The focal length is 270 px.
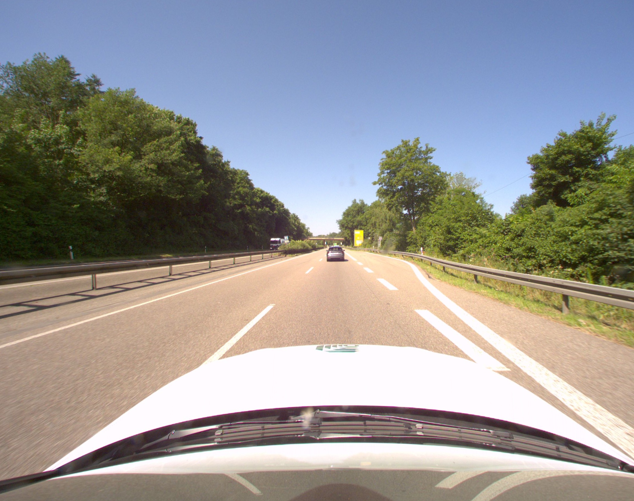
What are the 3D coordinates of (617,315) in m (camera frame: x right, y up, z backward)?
(5.94, -1.26, -4.90)

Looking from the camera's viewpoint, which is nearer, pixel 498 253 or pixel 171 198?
pixel 498 253

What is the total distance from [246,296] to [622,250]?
31.1ft

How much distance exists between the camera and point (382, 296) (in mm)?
7736

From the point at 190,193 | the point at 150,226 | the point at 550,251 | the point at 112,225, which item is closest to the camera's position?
the point at 550,251

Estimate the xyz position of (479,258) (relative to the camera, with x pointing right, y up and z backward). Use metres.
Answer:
(7.68, -0.39, -12.08)

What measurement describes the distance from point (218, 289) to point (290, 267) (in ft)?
30.6

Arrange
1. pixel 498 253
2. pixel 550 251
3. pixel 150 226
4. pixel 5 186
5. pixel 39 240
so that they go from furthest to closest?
pixel 150 226 → pixel 39 240 → pixel 5 186 → pixel 498 253 → pixel 550 251

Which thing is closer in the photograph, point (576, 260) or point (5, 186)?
point (576, 260)

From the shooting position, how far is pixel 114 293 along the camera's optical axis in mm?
9091

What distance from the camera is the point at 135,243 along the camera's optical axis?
32.7m

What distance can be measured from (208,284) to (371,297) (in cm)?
682

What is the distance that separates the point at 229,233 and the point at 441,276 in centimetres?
5246

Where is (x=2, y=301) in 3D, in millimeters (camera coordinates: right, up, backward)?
(-7937, -1270, -7305)

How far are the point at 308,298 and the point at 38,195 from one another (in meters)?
29.4

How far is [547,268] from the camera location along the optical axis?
265 inches

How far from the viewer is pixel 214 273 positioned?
608 inches

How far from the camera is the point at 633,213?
17.5ft

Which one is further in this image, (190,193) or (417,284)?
(190,193)

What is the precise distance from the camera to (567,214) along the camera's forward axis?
7.58 metres

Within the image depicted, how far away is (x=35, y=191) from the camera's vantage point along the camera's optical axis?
22.2 metres

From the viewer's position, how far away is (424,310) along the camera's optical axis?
5993 millimetres

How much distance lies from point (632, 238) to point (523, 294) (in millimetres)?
2586
